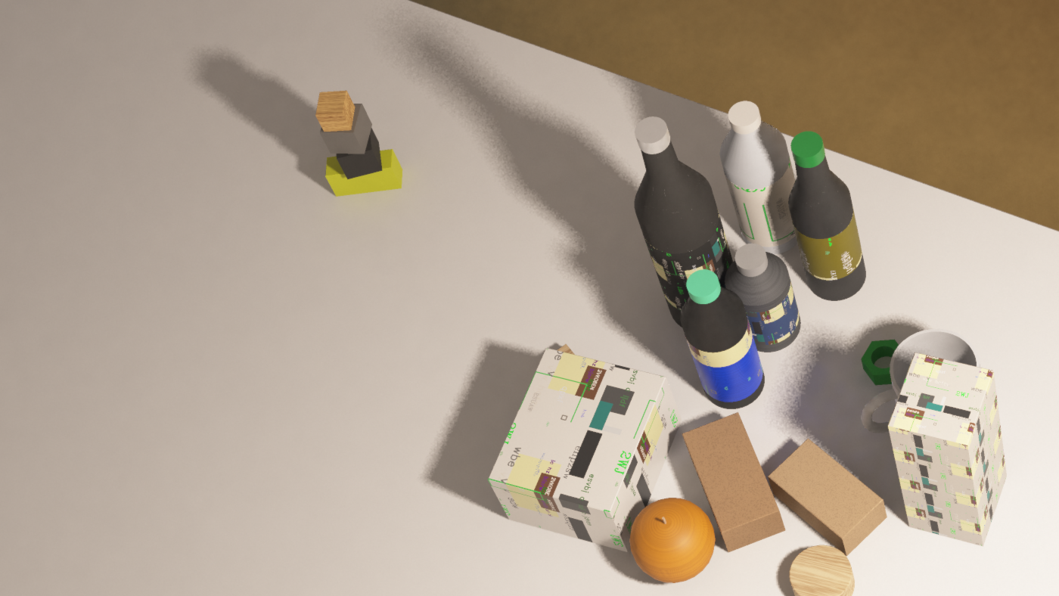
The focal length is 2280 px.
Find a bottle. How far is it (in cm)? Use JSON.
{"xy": [824, 223], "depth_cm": 217.1}
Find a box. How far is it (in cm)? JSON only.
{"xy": [948, 448], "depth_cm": 196.4}
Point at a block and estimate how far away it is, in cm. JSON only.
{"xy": [368, 181], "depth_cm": 247.9}
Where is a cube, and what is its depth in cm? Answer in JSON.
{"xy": [335, 111], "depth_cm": 237.4}
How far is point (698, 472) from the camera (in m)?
2.172
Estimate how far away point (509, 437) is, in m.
2.189
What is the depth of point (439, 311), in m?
2.393
